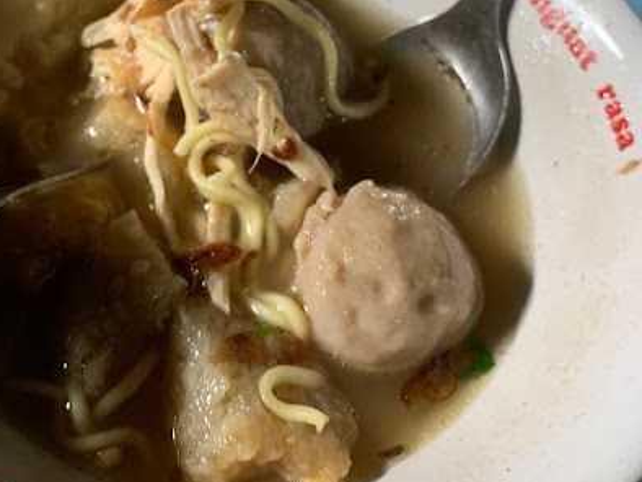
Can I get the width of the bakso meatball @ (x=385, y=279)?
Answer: The span of the bakso meatball @ (x=385, y=279) from edge to edge is 4.1 centimeters.
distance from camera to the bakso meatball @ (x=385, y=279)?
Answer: The z-distance from the camera to the bakso meatball @ (x=385, y=279) is 36.6 centimeters.
